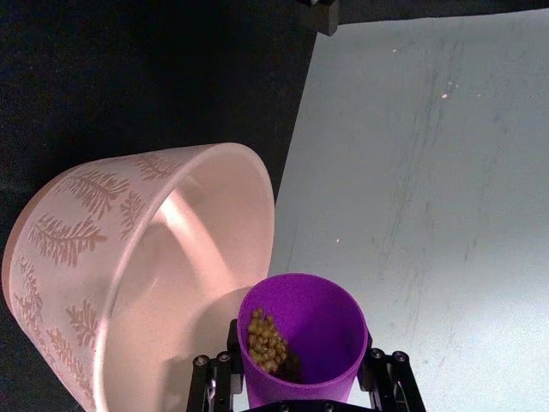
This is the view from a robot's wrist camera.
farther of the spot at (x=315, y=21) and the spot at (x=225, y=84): The spot at (x=225, y=84)
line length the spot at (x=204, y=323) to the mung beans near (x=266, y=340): 65 millimeters
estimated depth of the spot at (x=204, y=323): 209 millimeters
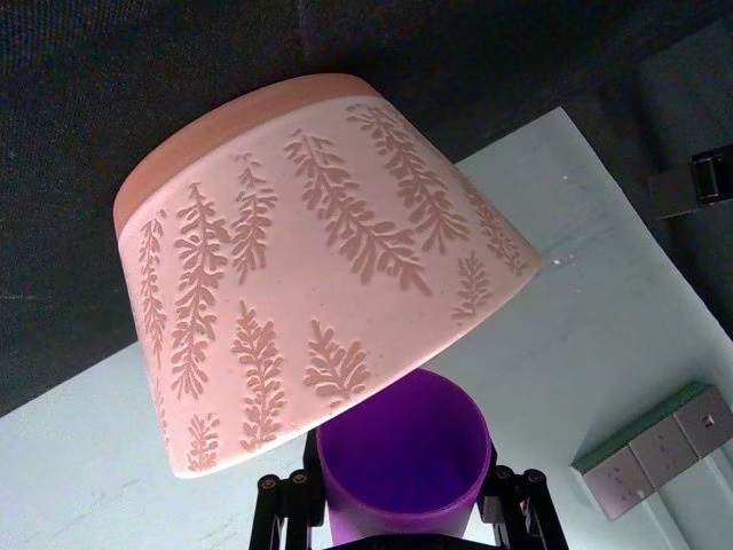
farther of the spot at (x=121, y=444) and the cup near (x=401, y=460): The spot at (x=121, y=444)
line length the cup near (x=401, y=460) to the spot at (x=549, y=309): 644 millimeters
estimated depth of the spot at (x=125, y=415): 681 millimeters
